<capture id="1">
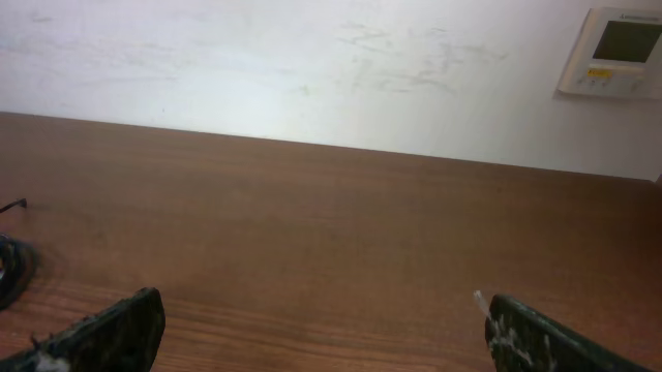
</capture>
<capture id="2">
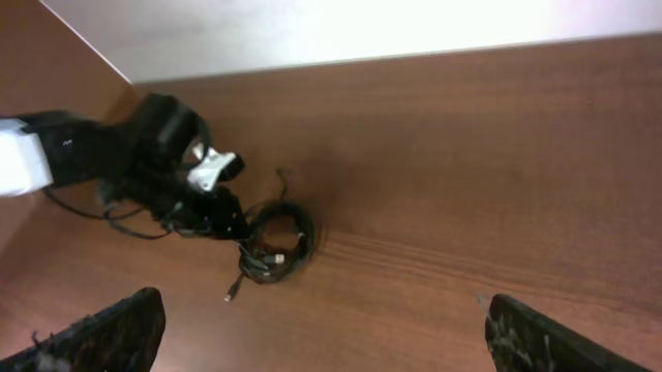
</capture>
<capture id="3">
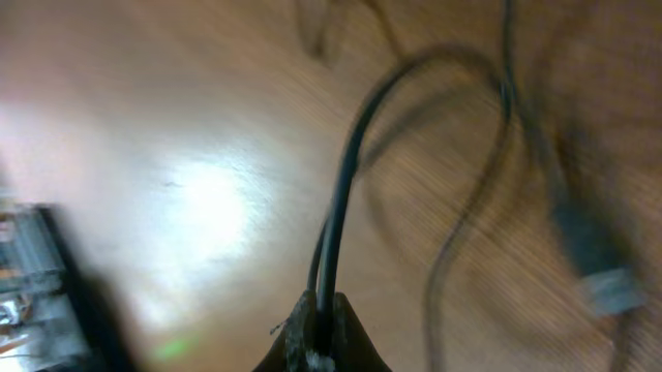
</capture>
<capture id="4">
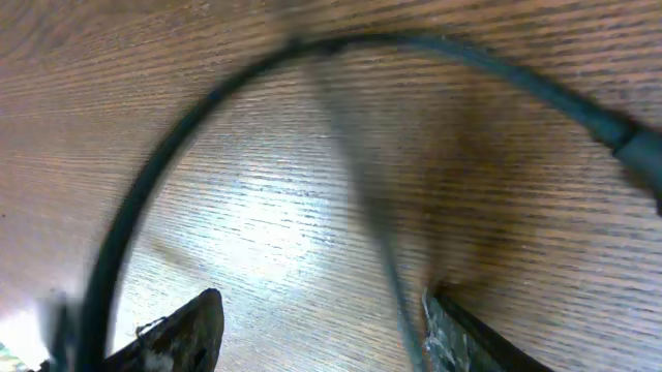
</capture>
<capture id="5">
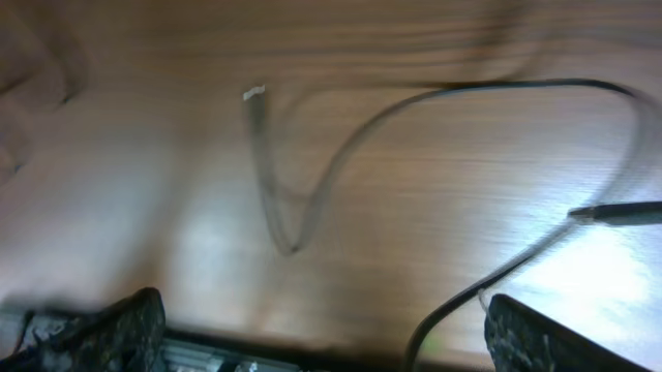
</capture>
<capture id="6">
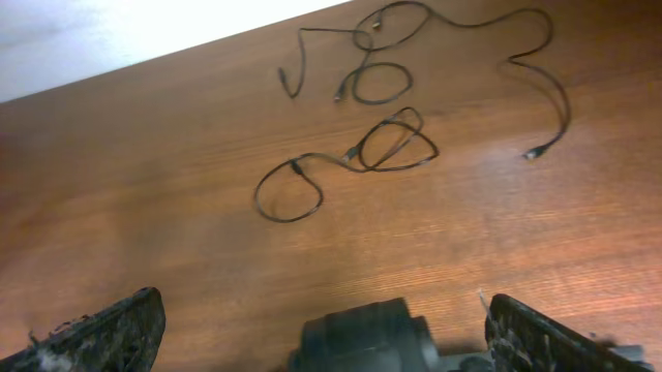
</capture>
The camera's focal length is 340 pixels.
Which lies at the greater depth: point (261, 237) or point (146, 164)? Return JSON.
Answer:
{"answer": "point (146, 164)"}
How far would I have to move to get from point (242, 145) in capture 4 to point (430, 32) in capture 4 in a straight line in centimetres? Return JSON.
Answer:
{"answer_cm": 7.0}
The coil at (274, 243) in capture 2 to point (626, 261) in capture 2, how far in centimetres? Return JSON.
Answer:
{"answer_cm": 43.6}
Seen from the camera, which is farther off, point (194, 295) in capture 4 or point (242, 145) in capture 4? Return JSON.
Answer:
{"answer": "point (194, 295) in capture 4"}
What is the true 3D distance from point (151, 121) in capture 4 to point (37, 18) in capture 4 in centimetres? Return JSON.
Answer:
{"answer_cm": 9.0}
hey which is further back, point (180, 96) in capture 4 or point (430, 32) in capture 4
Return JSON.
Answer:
{"answer": "point (180, 96) in capture 4"}
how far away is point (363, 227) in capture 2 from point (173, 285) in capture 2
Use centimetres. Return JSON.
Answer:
{"answer_cm": 32.9}
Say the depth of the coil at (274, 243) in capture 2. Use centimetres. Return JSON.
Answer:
{"answer_cm": 52.4}
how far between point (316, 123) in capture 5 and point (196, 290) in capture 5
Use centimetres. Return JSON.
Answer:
{"answer_cm": 28.4}
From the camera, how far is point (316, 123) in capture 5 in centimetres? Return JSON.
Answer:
{"answer_cm": 28.5}
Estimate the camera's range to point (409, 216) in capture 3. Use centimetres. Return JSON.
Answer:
{"answer_cm": 16.9}
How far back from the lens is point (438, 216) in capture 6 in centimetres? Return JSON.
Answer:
{"answer_cm": 39.4}
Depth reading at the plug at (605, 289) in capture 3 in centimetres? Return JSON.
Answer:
{"answer_cm": 12.9}
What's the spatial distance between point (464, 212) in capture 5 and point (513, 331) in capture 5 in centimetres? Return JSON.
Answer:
{"answer_cm": 20.8}
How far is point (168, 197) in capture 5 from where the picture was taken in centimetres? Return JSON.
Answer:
{"answer_cm": 37.4}
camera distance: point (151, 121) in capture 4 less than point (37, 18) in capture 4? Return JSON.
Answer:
{"answer": true}
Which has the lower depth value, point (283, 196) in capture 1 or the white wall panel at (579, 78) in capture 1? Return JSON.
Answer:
{"answer": "point (283, 196) in capture 1"}
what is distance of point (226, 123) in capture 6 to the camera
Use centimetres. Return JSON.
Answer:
{"answer_cm": 60.5}
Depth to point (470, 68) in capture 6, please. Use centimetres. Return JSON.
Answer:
{"answer_cm": 52.8}
